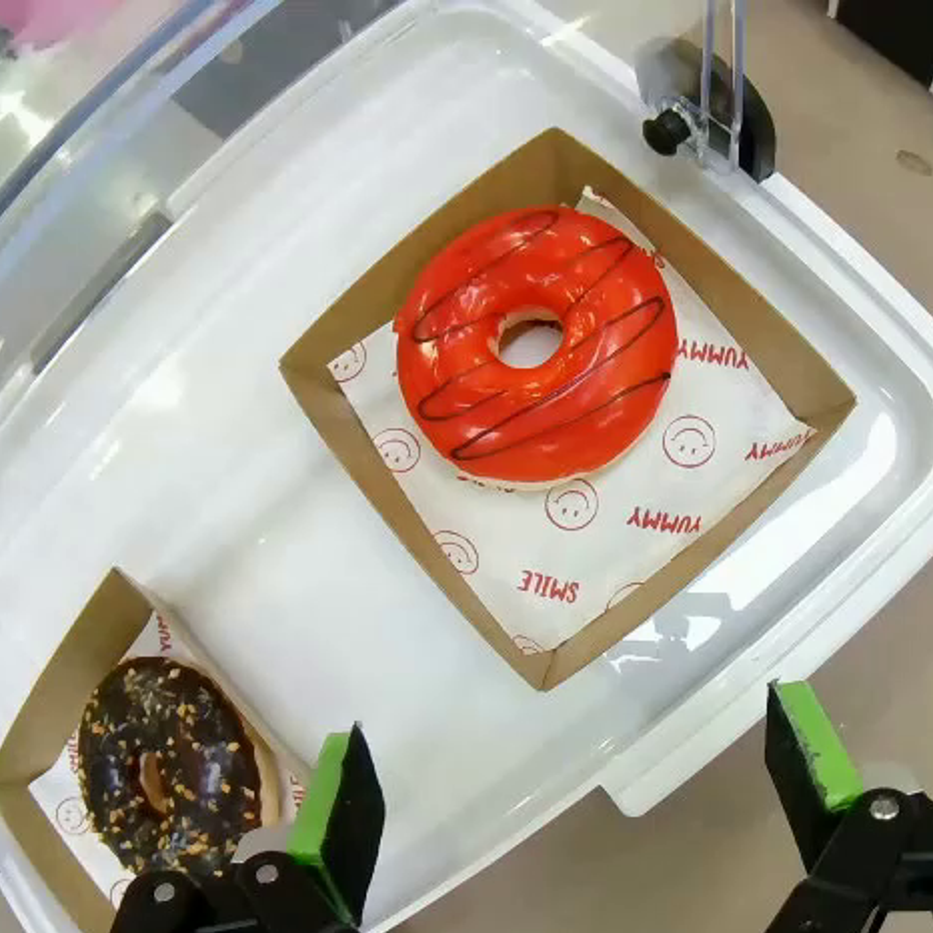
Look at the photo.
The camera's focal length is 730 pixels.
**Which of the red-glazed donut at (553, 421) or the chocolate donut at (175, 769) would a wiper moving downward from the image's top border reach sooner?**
the red-glazed donut

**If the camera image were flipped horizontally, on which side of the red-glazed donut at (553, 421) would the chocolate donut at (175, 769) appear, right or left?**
right

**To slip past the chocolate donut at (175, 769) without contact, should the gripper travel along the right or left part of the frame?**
right

